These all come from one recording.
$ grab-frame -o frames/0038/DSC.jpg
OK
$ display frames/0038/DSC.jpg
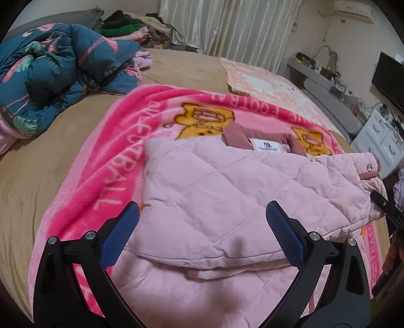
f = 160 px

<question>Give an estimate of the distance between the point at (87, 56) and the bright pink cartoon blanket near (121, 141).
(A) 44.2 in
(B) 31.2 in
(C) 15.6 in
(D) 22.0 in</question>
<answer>(C) 15.6 in</answer>
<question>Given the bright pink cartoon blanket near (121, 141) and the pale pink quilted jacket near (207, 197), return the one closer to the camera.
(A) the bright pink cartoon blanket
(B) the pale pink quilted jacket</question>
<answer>(B) the pale pink quilted jacket</answer>
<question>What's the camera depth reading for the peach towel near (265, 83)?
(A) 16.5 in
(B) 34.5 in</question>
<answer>(B) 34.5 in</answer>
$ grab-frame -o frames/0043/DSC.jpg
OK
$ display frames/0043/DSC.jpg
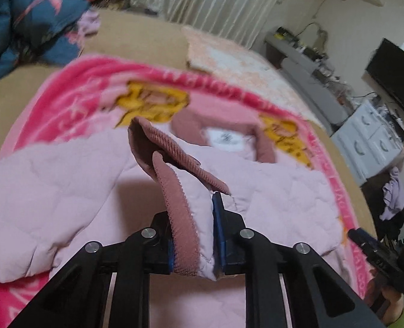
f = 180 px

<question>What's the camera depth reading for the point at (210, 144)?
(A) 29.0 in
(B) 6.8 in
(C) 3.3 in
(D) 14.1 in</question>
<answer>(D) 14.1 in</answer>
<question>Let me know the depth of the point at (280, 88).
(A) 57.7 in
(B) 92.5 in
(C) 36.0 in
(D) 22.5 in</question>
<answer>(C) 36.0 in</answer>
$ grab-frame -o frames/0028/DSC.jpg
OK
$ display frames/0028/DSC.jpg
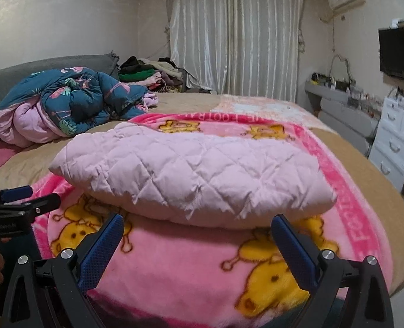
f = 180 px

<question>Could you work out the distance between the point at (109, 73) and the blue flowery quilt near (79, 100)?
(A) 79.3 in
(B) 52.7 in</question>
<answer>(B) 52.7 in</answer>
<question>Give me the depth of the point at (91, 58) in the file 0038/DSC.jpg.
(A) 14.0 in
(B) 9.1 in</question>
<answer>(A) 14.0 in</answer>
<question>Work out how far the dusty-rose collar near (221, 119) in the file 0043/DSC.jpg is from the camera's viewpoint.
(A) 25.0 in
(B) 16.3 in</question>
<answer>(B) 16.3 in</answer>
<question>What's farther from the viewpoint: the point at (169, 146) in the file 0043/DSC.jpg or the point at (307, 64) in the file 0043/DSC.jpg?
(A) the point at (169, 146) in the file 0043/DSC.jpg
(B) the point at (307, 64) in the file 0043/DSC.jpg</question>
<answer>(B) the point at (307, 64) in the file 0043/DSC.jpg</answer>
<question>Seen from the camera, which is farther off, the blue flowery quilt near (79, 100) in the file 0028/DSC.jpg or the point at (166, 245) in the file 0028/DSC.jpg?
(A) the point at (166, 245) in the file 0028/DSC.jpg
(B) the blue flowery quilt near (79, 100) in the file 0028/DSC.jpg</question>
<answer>(B) the blue flowery quilt near (79, 100) in the file 0028/DSC.jpg</answer>
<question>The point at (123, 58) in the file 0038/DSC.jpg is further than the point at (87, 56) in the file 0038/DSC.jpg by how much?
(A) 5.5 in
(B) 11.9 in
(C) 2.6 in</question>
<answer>(A) 5.5 in</answer>
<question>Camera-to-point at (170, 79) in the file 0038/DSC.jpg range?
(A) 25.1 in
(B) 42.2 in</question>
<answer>(A) 25.1 in</answer>
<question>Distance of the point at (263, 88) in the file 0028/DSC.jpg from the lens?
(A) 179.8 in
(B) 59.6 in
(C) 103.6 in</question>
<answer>(C) 103.6 in</answer>
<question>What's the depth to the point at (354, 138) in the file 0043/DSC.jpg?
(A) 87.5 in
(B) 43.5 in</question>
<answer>(B) 43.5 in</answer>
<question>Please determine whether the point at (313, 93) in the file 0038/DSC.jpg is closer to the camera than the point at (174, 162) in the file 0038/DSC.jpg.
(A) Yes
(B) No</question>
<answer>(B) No</answer>
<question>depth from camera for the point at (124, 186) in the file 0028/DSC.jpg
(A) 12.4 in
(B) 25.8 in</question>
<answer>(A) 12.4 in</answer>
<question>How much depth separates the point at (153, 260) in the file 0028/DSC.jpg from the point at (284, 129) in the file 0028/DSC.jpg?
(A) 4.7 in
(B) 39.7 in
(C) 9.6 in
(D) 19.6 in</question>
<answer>(D) 19.6 in</answer>
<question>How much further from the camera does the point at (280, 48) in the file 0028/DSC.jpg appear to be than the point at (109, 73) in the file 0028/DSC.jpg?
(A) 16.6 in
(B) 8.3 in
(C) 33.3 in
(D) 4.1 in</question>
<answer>(A) 16.6 in</answer>
